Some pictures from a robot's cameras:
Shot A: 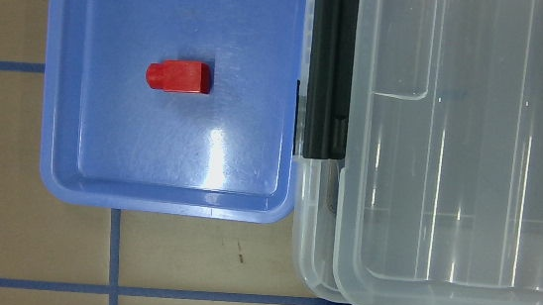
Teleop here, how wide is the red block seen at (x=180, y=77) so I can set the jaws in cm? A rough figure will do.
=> Approximately 3 cm
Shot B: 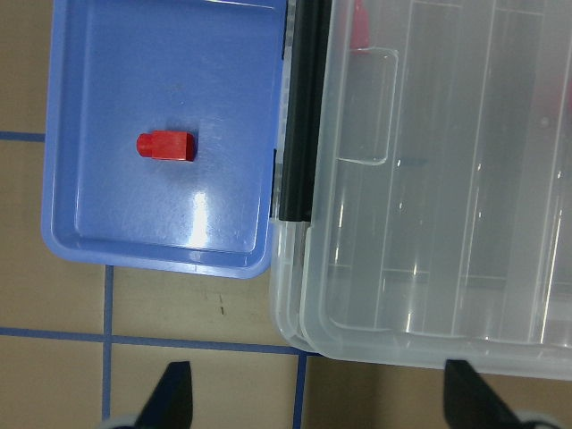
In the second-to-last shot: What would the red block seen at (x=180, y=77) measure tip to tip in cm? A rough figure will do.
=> Approximately 6 cm
